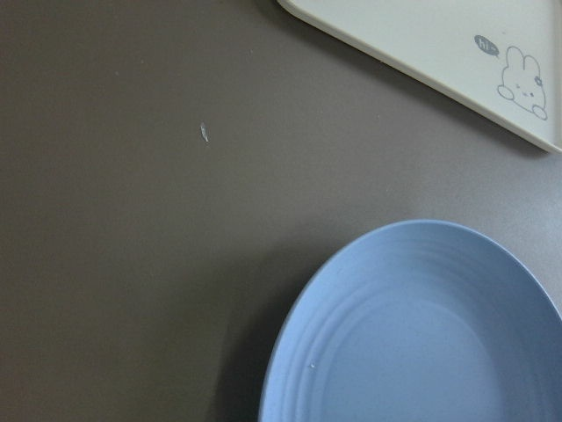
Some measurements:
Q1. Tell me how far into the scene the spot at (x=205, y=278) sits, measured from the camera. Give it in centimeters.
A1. Around 21.6 centimeters

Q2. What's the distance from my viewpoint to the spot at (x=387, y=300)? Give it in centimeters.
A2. Around 24.7 centimeters

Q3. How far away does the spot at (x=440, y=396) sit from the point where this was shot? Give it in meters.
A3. Around 0.247 meters

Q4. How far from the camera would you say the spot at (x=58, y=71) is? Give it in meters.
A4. Around 0.213 meters

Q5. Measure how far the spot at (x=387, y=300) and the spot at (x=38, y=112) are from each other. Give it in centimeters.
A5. Around 21.7 centimeters

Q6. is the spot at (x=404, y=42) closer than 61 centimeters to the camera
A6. Yes

